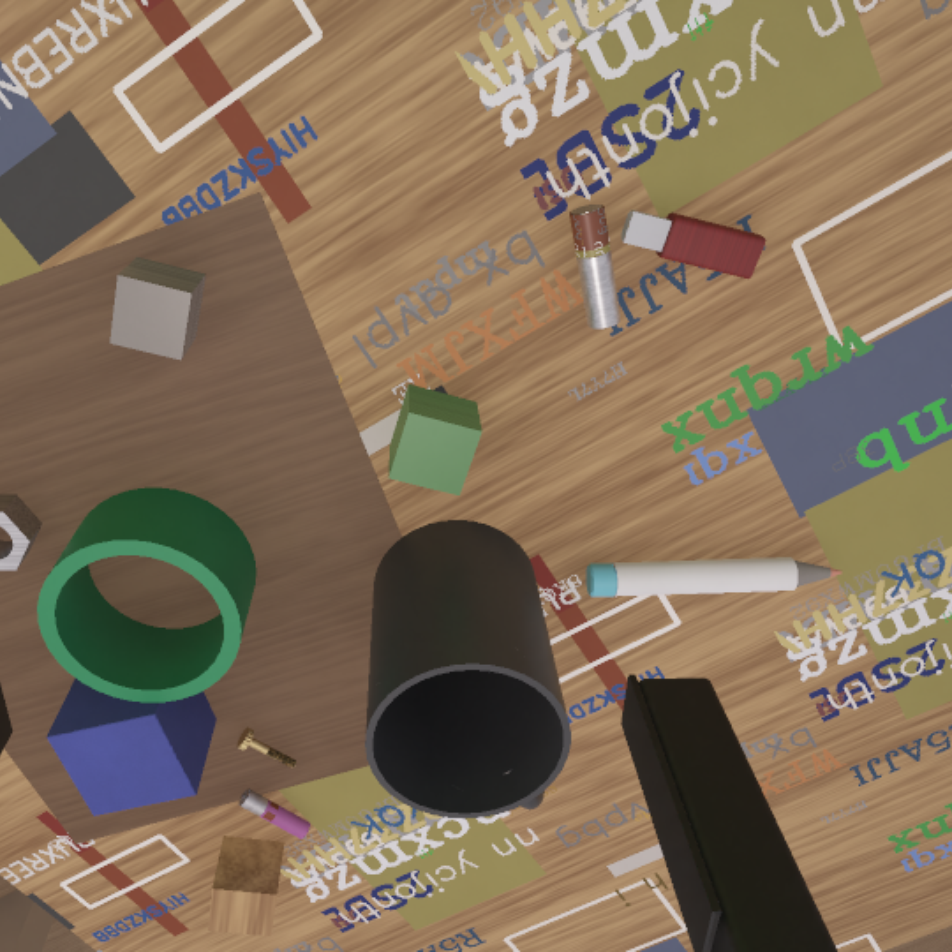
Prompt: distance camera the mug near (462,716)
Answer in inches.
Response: about 17.2 inches

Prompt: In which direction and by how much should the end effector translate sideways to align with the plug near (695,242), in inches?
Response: right 5.3 inches

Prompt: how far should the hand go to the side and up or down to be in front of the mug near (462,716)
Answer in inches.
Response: right 1.6 inches / down 8.7 inches

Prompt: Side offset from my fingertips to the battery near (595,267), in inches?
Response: right 3.7 inches

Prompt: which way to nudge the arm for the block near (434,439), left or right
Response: right

